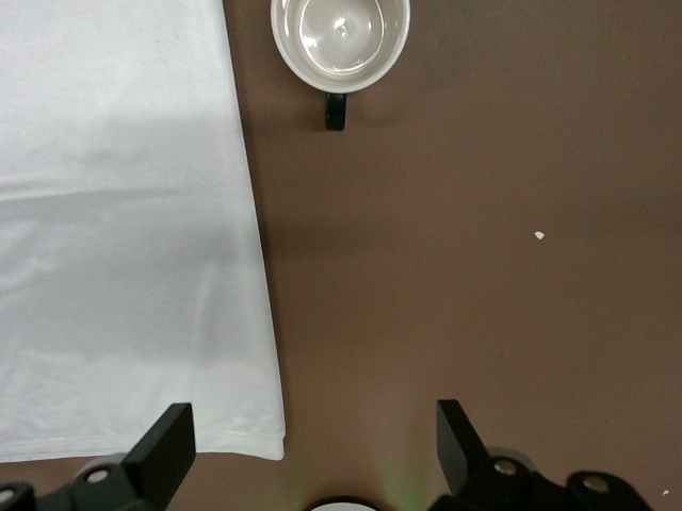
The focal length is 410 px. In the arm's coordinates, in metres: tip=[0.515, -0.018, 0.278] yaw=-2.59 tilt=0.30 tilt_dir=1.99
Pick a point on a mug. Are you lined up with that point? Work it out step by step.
Mug: pixel (339, 45)
Where the gripper would land: (340, 205)
Offset right in the image ≈ -0.001 m
Offset up in the image ≈ 0.147 m
Image right, in the arm's axes = (cos(yaw), sin(yaw)) = (cos(-2.59), sin(-2.59)) = (-0.852, -0.524)
Image up, in the arm's axes = (-sin(yaw), cos(yaw)) = (0.524, -0.852)
Move = offset right · image right + offset up · image up = -0.001 · (-0.852, -0.524) + 0.147 · (0.524, -0.852) = (0.078, -0.125) m
New position = tip + move = (0.515, -0.018) + (0.078, -0.125) = (0.593, -0.143) m
Distance to move = √(0.078² + (-0.125)²) = 0.147 m
Lined up (within 0.02 m)? 0.147 ≥ 0.02, so no
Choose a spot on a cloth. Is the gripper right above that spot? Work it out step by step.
Cloth: pixel (135, 306)
Where the gripper would land: (340, 205)
Offset right in the image ≈ -0.238 m
Offset up in the image ≈ -0.120 m
Image right, in the arm's axes = (cos(yaw), sin(yaw)) = (cos(-2.59), sin(-2.59)) = (-0.852, -0.524)
Image up, in the arm's axes = (-sin(yaw), cos(yaw)) = (0.524, -0.852)
Move = offset right · image right + offset up · image up = -0.238 · (-0.852, -0.524) + (-0.120) · (0.524, -0.852) = (0.140, 0.227) m
New position = tip + move = (0.515, -0.018) + (0.140, 0.227) = (0.655, 0.209) m
Distance to move = √(0.140² + 0.227²) = 0.267 m
Lined up (within 0.02 m)? 0.267 ≥ 0.02, so no
